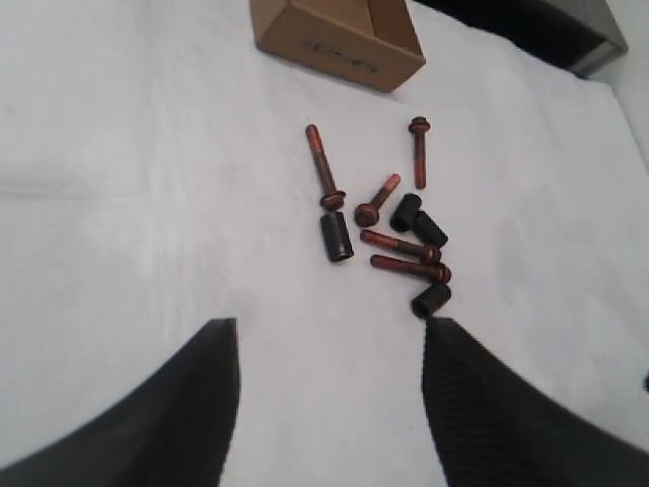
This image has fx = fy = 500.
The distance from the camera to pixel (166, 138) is 0.31 metres.
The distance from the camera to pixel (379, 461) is 0.30 metres.
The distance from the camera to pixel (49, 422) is 0.22 metres.
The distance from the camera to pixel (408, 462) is 0.31 metres.
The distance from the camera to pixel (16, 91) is 0.27 metres.
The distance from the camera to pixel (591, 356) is 0.45 metres.
